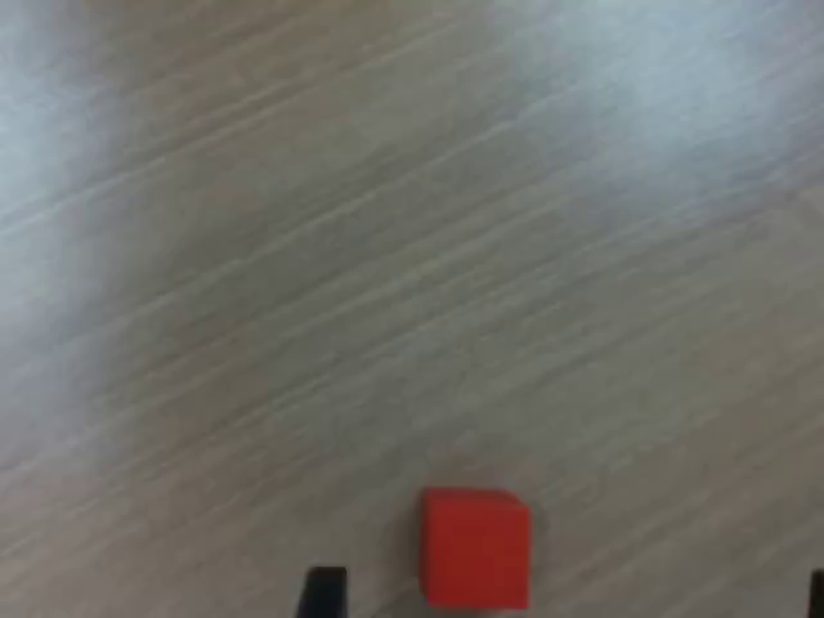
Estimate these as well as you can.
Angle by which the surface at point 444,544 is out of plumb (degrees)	86
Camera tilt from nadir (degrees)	7
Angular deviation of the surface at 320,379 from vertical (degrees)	90
